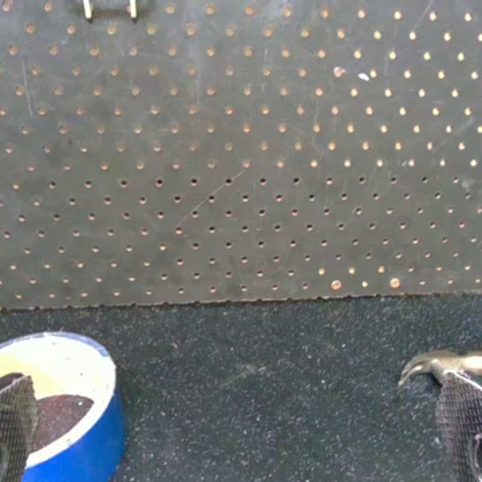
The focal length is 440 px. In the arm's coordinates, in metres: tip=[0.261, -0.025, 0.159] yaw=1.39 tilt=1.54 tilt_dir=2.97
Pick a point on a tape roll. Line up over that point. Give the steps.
Tape roll: pixel (98, 431)
Going straight down, the gripper lands: below the image
Offset right in the image ≈ -0.069 m
Offset up in the image ≈ 0.067 m
Image right, in the arm's axes = (cos(yaw), sin(yaw)) = (cos(1.39), sin(1.39)) = (0.180, 0.984)
Image up, in the arm's axes = (-sin(yaw), cos(yaw)) = (-0.984, 0.180)
Move = offset right × image right + offset up × image up = -0.069 × (0.180, 0.984) + 0.067 × (-0.984, 0.180) = (-0.078, -0.056) m
Target = tip + move = (0.261, -0.025) + (-0.078, -0.056) = (0.183, -0.081) m
Length of the move = √((-0.078)² + (-0.056)²) = 0.096 m
Lined up before the move (within 0.02 m)? 0.096 ≥ 0.02, so no
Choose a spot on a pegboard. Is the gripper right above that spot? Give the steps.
Pegboard: pixel (241, 159)
Going straight down, the gripper lands: below the image
Offset right in the image ≈ -0.004 m
Offset up in the image ≈ 0.253 m
Image right, in the arm's axes = (cos(yaw), sin(yaw)) = (cos(1.39), sin(1.39)) = (0.180, 0.984)
Image up, in the arm's axes = (-sin(yaw), cos(yaw)) = (-0.984, 0.180)
Move = offset right × image right + offset up × image up = -0.004 × (0.180, 0.984) + 0.253 × (-0.984, 0.180) = (-0.250, 0.042) m
Target = tip + move = (0.261, -0.025) + (-0.250, 0.042) = (0.011, 0.017) m
Length of the move = √((-0.250)² + 0.042²) = 0.254 m
Lined up (within 0.02 m)? 0.254 ≥ 0.02, so no
